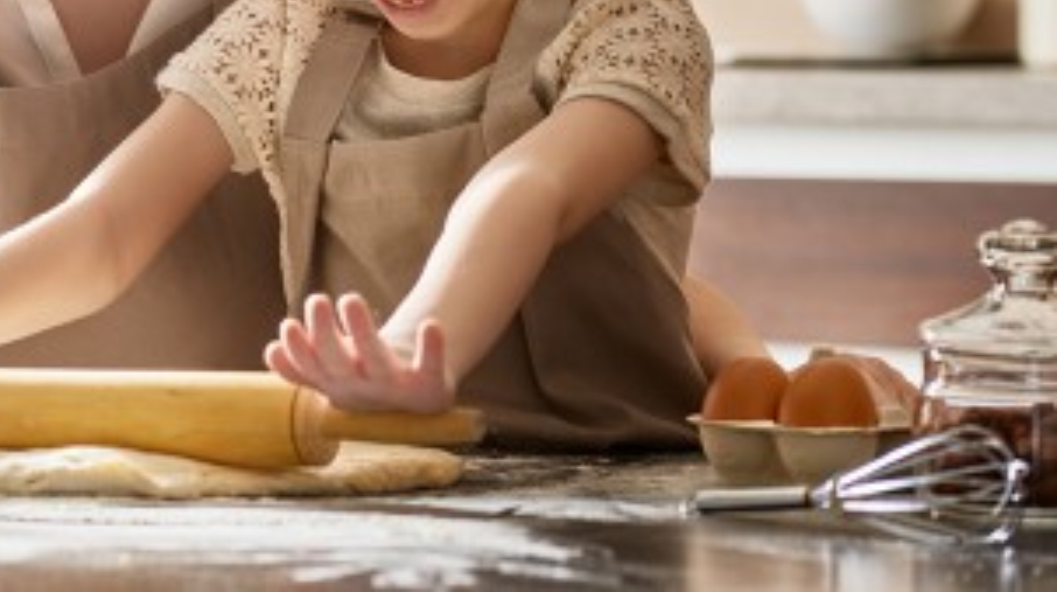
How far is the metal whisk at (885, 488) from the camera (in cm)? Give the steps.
Endpoints: (695, 492), (1017, 524)
True size ≈ 14.3 cm
Apparent size = √((1017 - 695)² + (524 - 492)²) = 324 px
Focal length ≈ 4180 px
Depth = focal length × true size / apparent size = 4180 × 14.3 / 324 = 184.5 cm
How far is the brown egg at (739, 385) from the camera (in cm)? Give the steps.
Endpoints: (707, 387), (786, 387)
True size ≈ 3.8 cm
Apparent size = 786 - 707 = 79 px
Depth = focal length × true size / apparent size = 4180 × 3.8 / 79 = 201.1 cm
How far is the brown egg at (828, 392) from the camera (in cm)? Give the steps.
Endpoints: (780, 403), (878, 404)
True size ≈ 4.6 cm
Apparent size = √((878 - 780)² + (404 - 403)²) = 98 px
Depth = focal length × true size / apparent size = 4180 × 4.6 / 98 = 196.2 cm
